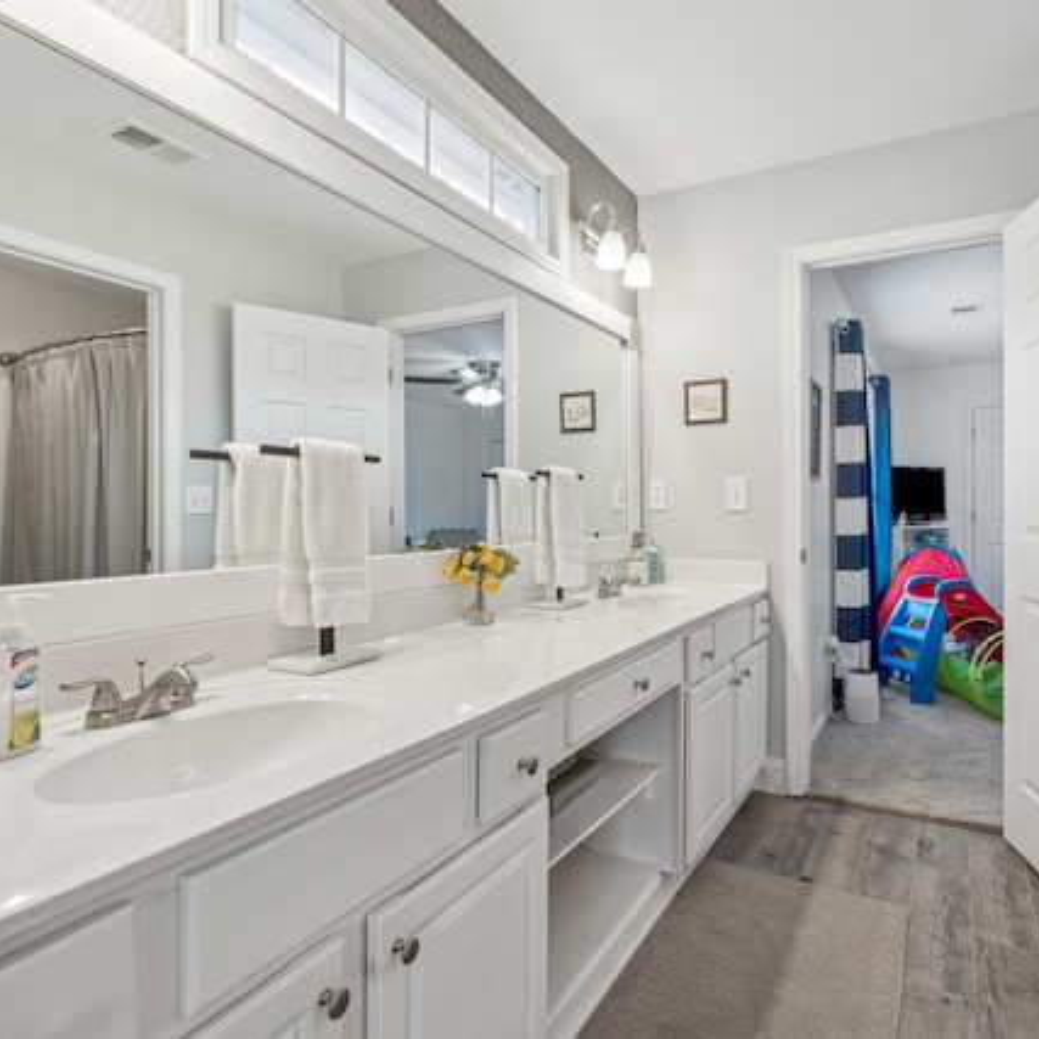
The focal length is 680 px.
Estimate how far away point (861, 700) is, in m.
3.668
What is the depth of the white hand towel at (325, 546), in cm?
131.3
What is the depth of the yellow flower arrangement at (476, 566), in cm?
184.8
